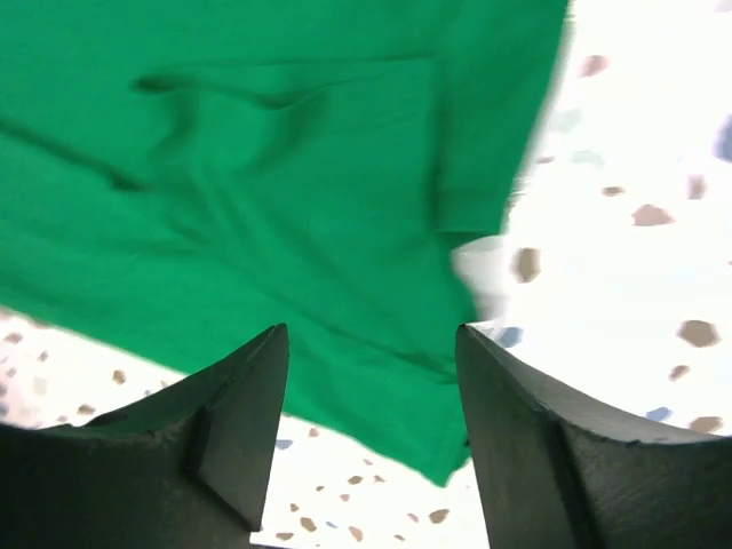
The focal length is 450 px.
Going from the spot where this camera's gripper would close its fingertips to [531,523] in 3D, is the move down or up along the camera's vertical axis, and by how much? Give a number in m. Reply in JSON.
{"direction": "down", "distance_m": 0.024}

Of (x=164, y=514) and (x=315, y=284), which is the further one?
(x=315, y=284)

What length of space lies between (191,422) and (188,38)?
0.694 ft

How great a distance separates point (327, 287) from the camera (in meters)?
0.262

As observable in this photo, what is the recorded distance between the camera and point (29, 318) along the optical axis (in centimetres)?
32.6

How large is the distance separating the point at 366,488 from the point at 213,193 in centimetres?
23.8

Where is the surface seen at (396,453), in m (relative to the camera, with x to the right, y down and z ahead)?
(0.014, 0.117, 0.306)

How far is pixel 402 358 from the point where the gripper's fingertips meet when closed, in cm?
12.8

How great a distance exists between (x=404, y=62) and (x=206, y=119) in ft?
0.348

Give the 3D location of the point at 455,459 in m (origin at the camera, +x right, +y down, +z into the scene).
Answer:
(0.053, 0.117, 0.296)

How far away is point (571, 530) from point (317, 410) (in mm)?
251

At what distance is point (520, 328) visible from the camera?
25.5cm

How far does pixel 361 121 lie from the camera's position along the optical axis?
0.219 m

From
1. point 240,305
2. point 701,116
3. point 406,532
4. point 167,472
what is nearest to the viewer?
point 167,472

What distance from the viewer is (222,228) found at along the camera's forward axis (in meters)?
0.259

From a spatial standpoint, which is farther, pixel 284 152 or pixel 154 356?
pixel 154 356

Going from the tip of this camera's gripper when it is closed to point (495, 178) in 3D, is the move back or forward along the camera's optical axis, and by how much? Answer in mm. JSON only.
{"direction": "forward", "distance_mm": 68}

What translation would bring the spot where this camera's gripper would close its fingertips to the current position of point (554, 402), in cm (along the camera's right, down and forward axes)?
(3.5, 0.4, -6.6)

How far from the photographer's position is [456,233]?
9.25 inches

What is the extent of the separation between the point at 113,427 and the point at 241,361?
41 mm

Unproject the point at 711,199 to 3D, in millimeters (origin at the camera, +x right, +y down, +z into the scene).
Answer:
(157, -38, 208)

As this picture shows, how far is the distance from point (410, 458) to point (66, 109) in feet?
0.973

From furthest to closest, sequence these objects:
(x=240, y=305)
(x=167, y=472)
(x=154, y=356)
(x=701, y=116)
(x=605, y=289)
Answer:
1. (x=154, y=356)
2. (x=240, y=305)
3. (x=605, y=289)
4. (x=701, y=116)
5. (x=167, y=472)

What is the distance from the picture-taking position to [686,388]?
252 millimetres

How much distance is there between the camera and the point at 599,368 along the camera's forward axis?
25.7cm

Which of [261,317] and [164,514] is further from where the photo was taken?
[261,317]

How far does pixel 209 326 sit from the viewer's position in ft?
0.960
